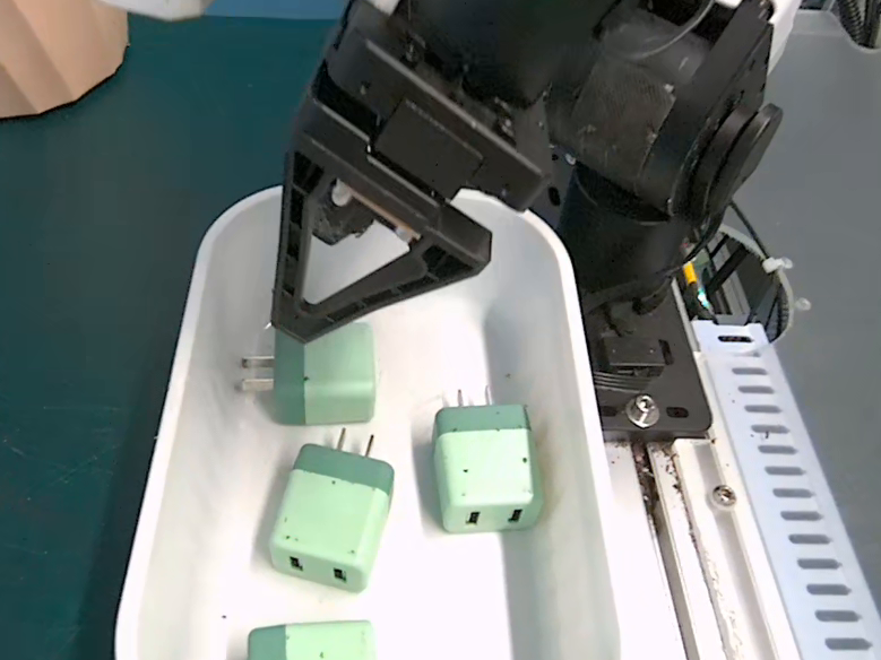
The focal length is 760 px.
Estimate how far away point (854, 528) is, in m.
0.330
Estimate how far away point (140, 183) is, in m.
0.427
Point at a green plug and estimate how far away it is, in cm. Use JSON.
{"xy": [478, 436], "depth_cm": 31.0}
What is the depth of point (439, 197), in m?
0.222
